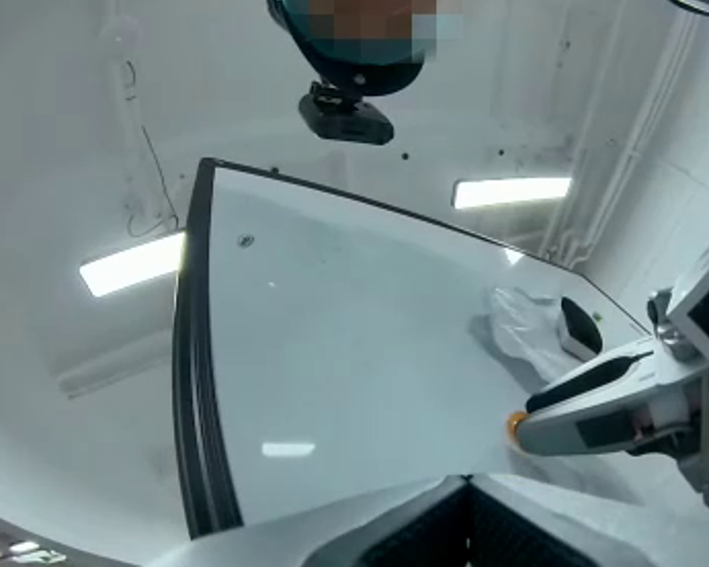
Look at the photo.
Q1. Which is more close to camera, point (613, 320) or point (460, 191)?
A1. point (613, 320)

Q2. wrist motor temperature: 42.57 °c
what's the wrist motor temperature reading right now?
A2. 42.57 °c

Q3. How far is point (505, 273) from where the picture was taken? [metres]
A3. 0.52 m

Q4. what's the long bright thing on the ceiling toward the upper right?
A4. a ceiling light

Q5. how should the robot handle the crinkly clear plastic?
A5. pinch it gently so it doesn't tear

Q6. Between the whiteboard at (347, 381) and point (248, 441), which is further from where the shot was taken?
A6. the whiteboard at (347, 381)

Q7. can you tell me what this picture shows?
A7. a robot gripper holds something small and orange near a glossy white panel with a dark edge, with crumpled clear plastic nearby and lights on the ceiling above.

